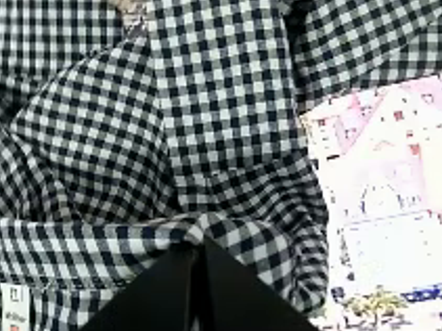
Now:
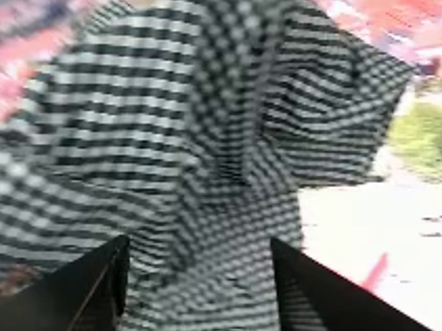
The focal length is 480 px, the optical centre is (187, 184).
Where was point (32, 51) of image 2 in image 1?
out of view
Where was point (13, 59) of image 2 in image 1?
out of view
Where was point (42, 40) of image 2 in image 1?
out of view
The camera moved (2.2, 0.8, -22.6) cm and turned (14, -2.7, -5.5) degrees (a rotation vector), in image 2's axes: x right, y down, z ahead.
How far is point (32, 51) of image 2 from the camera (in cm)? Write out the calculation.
Same point in image 1: out of view, so can't triangulate
Depth ≈ 56.4 cm
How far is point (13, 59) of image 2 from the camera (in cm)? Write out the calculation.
Same point in image 1: out of view, so can't triangulate
Depth ≈ 56.7 cm
